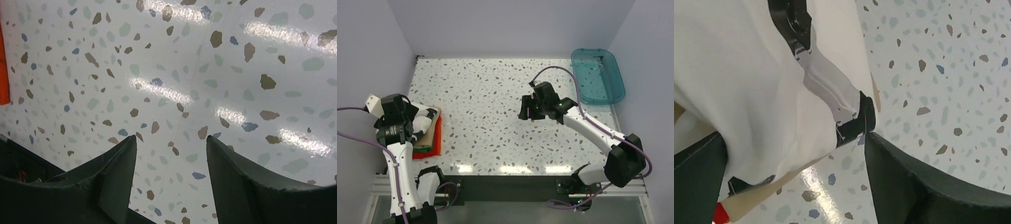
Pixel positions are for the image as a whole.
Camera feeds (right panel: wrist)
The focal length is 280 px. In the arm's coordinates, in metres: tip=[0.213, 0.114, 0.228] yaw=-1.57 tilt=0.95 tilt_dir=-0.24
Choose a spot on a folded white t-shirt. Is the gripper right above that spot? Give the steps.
Folded white t-shirt: pixel (713, 60)
Spot straight below the gripper: (788, 135)
Gap right in the image: about -0.042 m
Gap up in the image: about 0.040 m
Image right, in the arm's axes = (cos(yaw), sin(yaw)) = (cos(-1.57), sin(-1.57)) = (0.001, -1.000)
Image up, in the arm's axes = (-sin(yaw), cos(yaw)) = (1.000, 0.001)
Move = gap right * image right + gap up * image up = -0.042 * (0.001, -1.000) + 0.040 * (1.000, 0.001) = (0.040, 0.042) m
Target = tip + move = (0.213, 0.114) + (0.040, 0.042) = (0.253, 0.156) m
Distance to move = sqrt(0.040^2 + 0.042^2) = 0.058 m
Lined up (within 0.02 m)? 0.058 >= 0.02, so no
